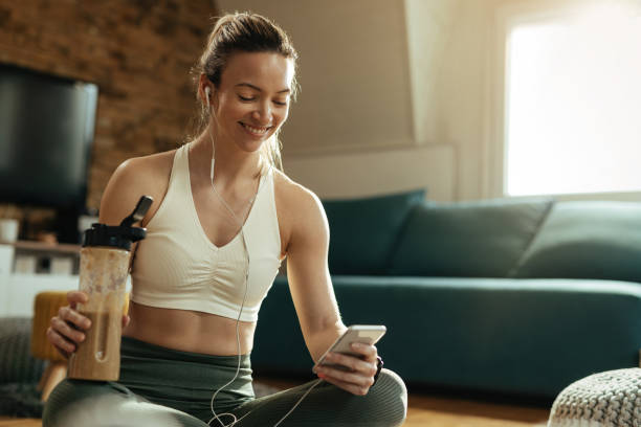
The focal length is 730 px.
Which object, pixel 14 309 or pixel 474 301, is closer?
pixel 474 301

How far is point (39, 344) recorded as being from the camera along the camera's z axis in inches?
91.7

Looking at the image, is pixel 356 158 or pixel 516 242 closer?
pixel 516 242

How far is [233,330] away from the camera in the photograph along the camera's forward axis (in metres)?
1.29

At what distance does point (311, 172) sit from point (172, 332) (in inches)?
138

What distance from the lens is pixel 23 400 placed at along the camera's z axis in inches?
84.8

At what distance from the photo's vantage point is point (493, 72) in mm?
4184

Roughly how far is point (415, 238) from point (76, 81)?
2.47m

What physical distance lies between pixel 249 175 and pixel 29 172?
342cm

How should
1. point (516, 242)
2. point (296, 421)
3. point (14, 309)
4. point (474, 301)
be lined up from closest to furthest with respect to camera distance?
1. point (296, 421)
2. point (474, 301)
3. point (516, 242)
4. point (14, 309)

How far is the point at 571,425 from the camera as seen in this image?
4.87ft

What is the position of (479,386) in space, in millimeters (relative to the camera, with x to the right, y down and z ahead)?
(603, 659, 2758)

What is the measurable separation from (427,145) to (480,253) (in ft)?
3.79

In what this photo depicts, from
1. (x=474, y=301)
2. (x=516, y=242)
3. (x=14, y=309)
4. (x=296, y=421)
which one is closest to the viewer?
(x=296, y=421)

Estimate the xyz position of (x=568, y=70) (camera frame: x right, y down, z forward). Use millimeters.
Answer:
(1366, -788, 4000)

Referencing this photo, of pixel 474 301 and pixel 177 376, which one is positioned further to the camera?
pixel 474 301

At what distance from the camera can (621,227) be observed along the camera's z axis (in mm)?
3025

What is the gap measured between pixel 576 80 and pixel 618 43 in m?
0.28

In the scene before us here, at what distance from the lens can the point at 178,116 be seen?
5.25 meters

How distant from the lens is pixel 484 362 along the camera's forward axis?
2.74 metres

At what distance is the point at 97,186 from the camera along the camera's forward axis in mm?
4789

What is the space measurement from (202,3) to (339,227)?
2.47 meters

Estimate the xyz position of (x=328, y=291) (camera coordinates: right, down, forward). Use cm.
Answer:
(1, 15, 136)
